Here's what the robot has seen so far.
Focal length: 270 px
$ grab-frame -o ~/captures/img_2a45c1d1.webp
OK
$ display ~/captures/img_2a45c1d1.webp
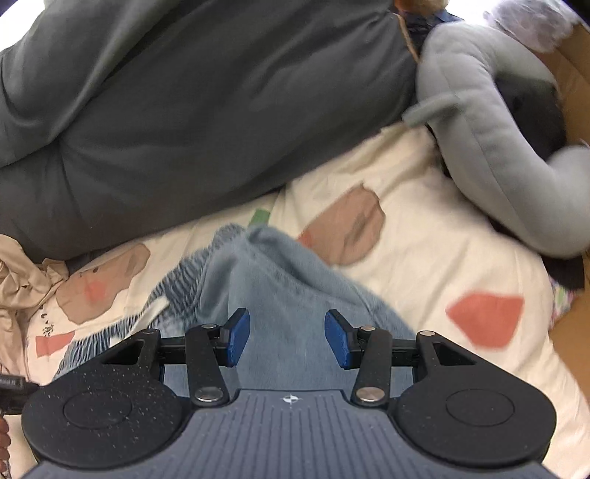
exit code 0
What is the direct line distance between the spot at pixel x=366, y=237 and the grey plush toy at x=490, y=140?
15.0 centimeters
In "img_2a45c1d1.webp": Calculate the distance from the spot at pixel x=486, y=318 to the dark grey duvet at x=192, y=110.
35.0 centimeters
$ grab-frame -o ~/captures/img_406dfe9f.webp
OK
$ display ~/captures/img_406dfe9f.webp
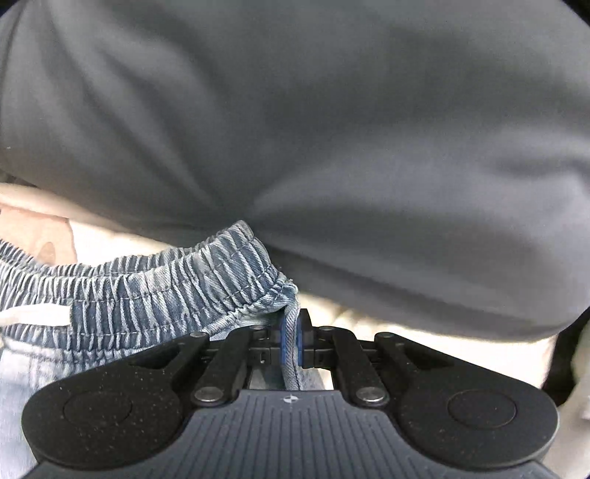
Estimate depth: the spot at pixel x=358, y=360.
7.7 centimeters
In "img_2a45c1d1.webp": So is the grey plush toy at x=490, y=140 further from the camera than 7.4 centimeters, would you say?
Yes
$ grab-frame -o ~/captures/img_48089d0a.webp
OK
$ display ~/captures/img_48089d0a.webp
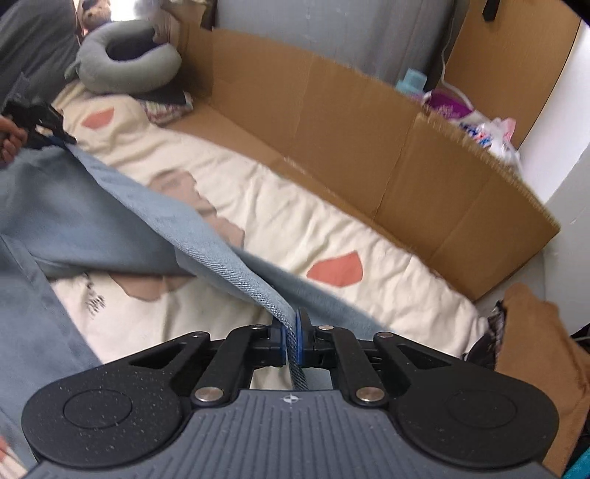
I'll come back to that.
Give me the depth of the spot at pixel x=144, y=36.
50.0 centimeters
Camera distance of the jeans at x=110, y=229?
35.4 centimeters
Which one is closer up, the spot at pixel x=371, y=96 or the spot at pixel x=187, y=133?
The spot at pixel x=371, y=96
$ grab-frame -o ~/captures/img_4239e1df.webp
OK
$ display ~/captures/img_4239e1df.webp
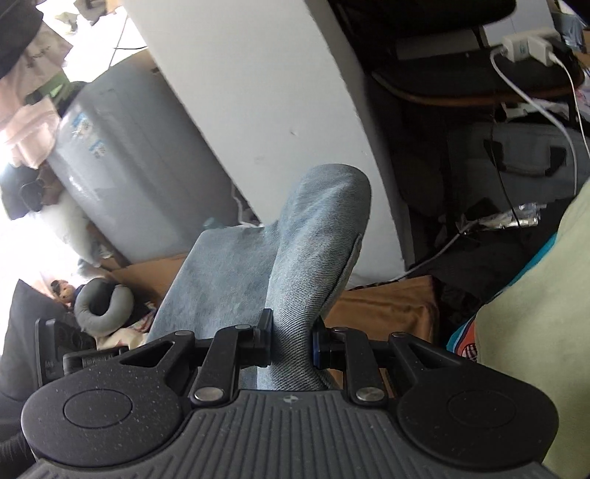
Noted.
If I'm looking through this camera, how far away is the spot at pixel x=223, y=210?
88.0 centimeters
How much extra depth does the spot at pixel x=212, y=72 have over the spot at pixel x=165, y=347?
23.7 centimeters
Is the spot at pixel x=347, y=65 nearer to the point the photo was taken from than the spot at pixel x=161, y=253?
Yes
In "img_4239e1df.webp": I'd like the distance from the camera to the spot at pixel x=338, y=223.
12.7 centimeters
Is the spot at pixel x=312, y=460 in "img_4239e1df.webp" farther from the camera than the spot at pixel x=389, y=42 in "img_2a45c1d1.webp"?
No
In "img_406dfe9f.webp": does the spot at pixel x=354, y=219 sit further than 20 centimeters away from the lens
No
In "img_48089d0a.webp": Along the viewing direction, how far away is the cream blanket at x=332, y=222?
45.2 centimeters
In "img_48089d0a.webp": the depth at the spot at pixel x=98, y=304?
30.0 centimeters
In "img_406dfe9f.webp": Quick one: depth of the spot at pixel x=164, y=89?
13.7 centimeters
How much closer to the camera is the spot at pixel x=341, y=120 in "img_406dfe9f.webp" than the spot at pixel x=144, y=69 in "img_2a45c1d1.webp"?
9.3 centimeters
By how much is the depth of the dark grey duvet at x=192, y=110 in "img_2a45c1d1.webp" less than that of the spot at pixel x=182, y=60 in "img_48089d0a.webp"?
33.7 centimeters
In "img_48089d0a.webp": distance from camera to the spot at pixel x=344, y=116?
42.7 centimeters
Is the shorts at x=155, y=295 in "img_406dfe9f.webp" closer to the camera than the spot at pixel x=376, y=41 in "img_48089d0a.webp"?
Yes
